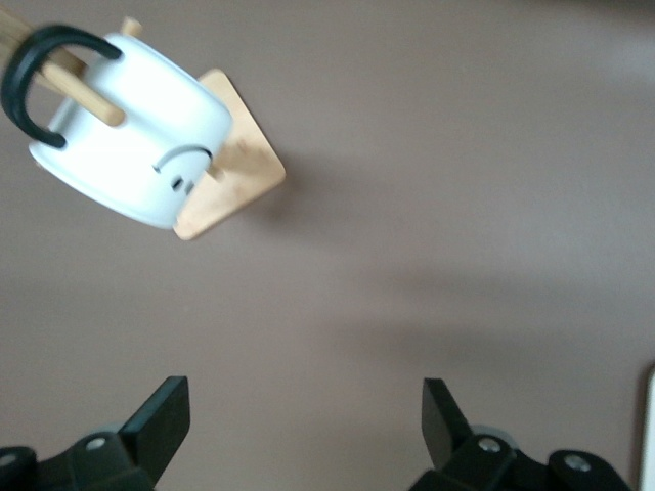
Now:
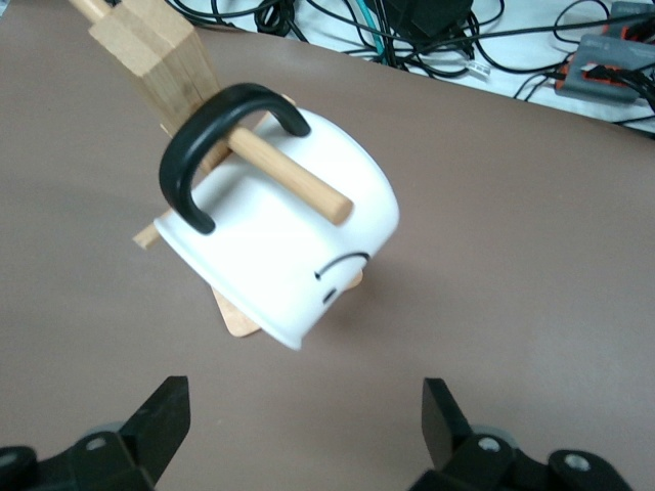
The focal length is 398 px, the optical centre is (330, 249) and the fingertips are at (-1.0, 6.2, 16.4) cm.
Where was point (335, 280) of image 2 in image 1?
[177, 170]
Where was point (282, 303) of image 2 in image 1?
[140, 194]
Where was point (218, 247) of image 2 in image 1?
[76, 158]
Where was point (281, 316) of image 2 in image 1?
[144, 205]
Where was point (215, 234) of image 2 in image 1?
[69, 149]
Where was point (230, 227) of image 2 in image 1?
[79, 141]
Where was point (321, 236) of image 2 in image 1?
[147, 138]
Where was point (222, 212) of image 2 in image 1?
[70, 130]
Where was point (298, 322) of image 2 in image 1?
[159, 207]
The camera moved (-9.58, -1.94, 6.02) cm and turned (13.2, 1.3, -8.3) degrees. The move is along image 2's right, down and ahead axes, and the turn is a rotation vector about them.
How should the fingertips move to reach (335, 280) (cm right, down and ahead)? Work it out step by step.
In image 1: (177, 170)
Lens distortion: small
With the camera's turn undone = (177, 170) rotated by (-13.2, -1.3, 8.3) degrees = (177, 241)
Shift in x = 177 - 335 = -158 px
Pixels from centre = 177 - 330 = -153 px
Depth = (focal length × move right - pixels from centre × move ahead) / shift = (398 × (-9.58) - (-153) × 6.02) / (-158) = (-3812.84 - (-921.06)) / (-158) = -2891.78 / (-158) = 18.3 cm
Right of the camera = (x - centre x) × depth / focal length = (335 - 330) × 18.3 / 398 = 0.2 cm
Down from the camera = (y - centre y) × depth / focal length = (280 - 249) × 18.3 / 398 = 1.4 cm
Offset = (right, down, depth) - fingertips = (0.2, 1.4, 18.3) - (-1.0, 6.2, 16.4) = (1.2, -4.8, 1.9) cm
Between the fingers? no
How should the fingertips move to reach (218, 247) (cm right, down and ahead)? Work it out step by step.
In image 1: (76, 158)
Lens distortion: small
With the camera's turn undone = (76, 158) rotated by (-13.2, -1.3, 8.3) degrees = (81, 215)
Shift in x = 81 - 218 = -137 px
Pixels from centre = 81 - 330 = -249 px
Depth = (focal length × move right - pixels from centre × move ahead) / shift = (398 × (-9.58) - (-249) × 6.02) / (-137) = (-3812.84 - (-1498.98)) / (-137) = -2313.86 / (-137) = 16.9 cm
Right of the camera = (x - centre x) × depth / focal length = (218 - 330) × 16.9 / 398 = -4.8 cm
Down from the camera = (y - centre y) × depth / focal length = (247 - 249) × 16.9 / 398 = -0.1 cm
Offset = (right, down, depth) - fingertips = (-4.8, -0.1, 16.9) - (-1.0, 6.2, 16.4) = (-3.8, -6.3, 0.5) cm
Between the fingers? no
